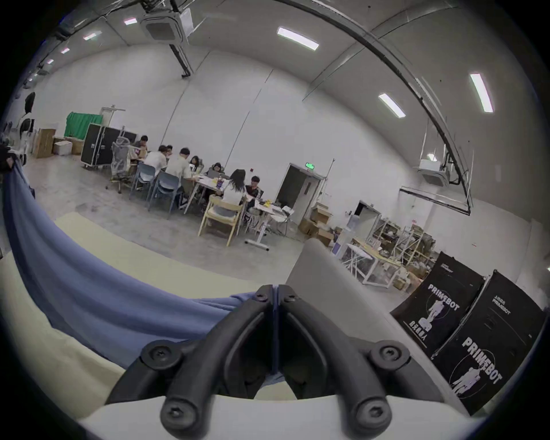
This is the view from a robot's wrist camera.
> between the surface at (411, 166) and the surface at (281, 248) which is further from camera
It would be the surface at (411, 166).
> At what distance from the camera does the surface at (309, 297) appear?
Roughly 0.85 m from the viewpoint.
> Farther one, the surface at (228, 170) or the surface at (345, 221)?
That's the surface at (345, 221).
> Determine the distance from the surface at (281, 248) to the surface at (191, 153).
About 4.26 m apart.
> What's the distance from my viewpoint to the surface at (191, 153)?
It's 4.72 m away.
> I need to know if the surface at (372, 137) is closer than 14 m to the camera. Return a boolean.
True
> Estimate the distance that separates the surface at (228, 170) and the surface at (309, 297).
I get 5.14 m.
